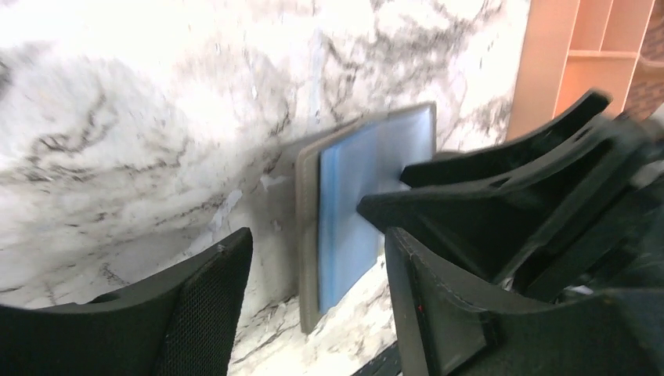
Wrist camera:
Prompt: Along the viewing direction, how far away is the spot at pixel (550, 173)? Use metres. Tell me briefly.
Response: The depth of the spot at pixel (550, 173) is 0.124 m.

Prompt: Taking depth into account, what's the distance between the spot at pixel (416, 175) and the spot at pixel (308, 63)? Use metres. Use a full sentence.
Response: The spot at pixel (308, 63) lies at a distance from the spot at pixel (416, 175) of about 0.109 m.

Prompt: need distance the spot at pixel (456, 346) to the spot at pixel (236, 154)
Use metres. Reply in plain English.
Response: Straight-line distance, the spot at pixel (456, 346) to the spot at pixel (236, 154): 0.123 m.

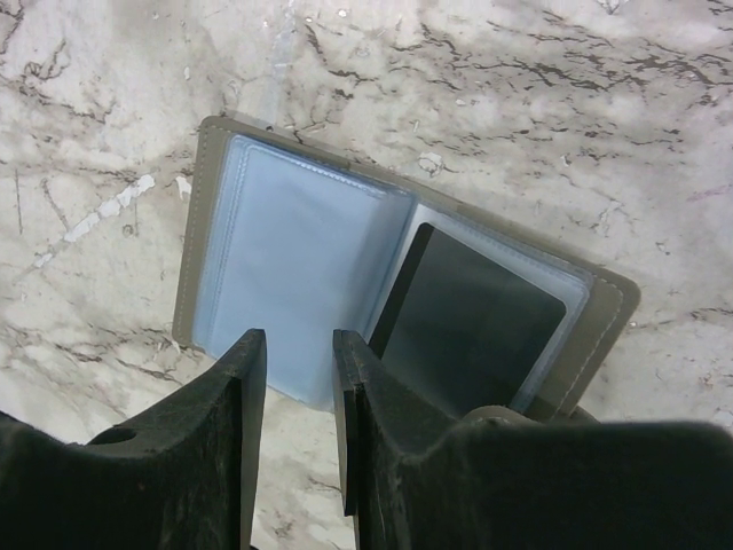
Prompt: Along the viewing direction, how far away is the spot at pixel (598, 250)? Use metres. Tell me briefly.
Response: The depth of the spot at pixel (598, 250) is 0.168 m.

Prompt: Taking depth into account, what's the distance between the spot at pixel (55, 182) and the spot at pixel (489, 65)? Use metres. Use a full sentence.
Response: The spot at pixel (489, 65) lies at a distance from the spot at pixel (55, 182) of about 0.192 m.

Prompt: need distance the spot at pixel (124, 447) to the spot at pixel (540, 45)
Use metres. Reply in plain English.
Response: Straight-line distance, the spot at pixel (124, 447) to the spot at pixel (540, 45): 0.155 m.

